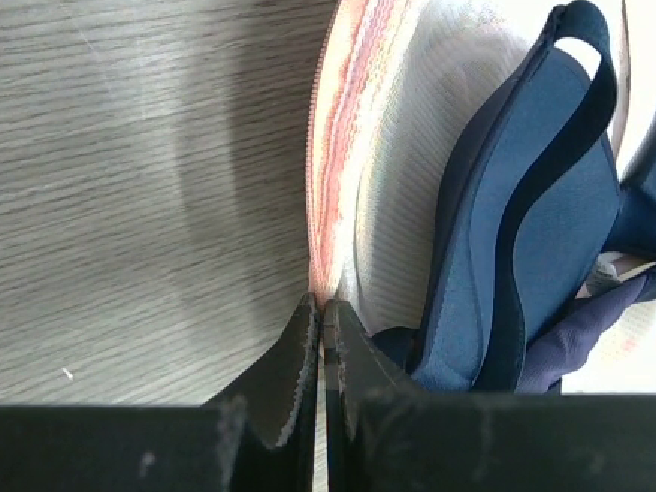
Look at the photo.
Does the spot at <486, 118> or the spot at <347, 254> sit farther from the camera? the spot at <486, 118>
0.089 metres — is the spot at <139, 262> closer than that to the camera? no
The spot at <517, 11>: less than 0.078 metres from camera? no
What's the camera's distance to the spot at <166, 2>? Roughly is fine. about 0.14 metres
